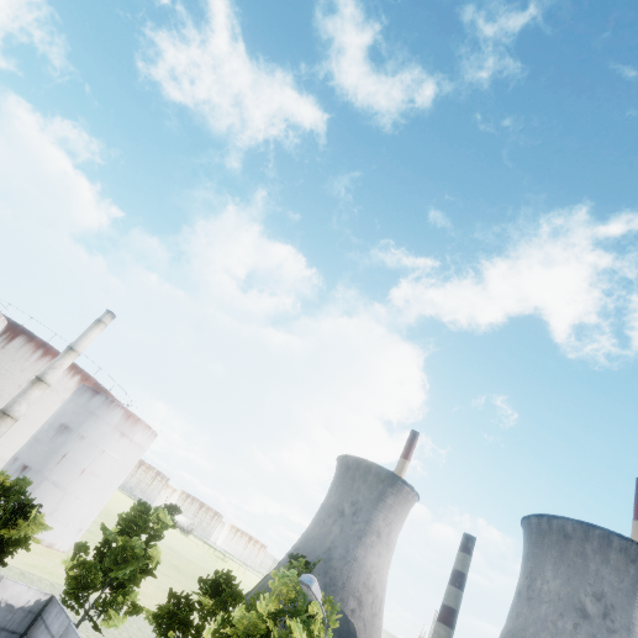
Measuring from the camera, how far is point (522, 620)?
68.7 metres

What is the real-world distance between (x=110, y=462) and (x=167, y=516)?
1262 inches

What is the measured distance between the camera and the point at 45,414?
74937 millimetres

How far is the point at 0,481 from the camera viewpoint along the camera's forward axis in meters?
21.1

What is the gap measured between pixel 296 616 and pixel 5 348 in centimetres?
8323

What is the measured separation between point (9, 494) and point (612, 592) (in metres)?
88.0

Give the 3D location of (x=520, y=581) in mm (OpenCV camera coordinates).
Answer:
(39282, 52104, 75900)

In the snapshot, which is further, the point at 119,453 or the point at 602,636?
the point at 602,636

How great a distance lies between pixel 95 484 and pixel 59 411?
10.8 m

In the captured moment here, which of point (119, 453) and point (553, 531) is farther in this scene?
point (553, 531)

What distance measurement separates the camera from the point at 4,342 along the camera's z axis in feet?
242

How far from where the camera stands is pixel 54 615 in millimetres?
18679

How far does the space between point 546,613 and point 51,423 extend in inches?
3323

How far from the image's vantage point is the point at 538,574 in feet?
237

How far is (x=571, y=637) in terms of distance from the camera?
6242cm

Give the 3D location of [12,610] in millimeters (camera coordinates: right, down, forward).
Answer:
(-15064, 14391, 18304)

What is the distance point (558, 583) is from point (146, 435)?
75.0 m

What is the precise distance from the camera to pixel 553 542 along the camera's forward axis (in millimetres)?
73807

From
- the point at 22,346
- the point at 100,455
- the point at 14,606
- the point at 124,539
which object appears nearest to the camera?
the point at 14,606

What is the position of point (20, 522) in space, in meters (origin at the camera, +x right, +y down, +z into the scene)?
(-16.23, 11.15, 20.46)

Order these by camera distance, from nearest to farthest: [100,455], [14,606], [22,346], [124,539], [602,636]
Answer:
[14,606]
[124,539]
[100,455]
[602,636]
[22,346]

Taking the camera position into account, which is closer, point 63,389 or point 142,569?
point 142,569

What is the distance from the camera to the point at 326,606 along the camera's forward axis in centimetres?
1625
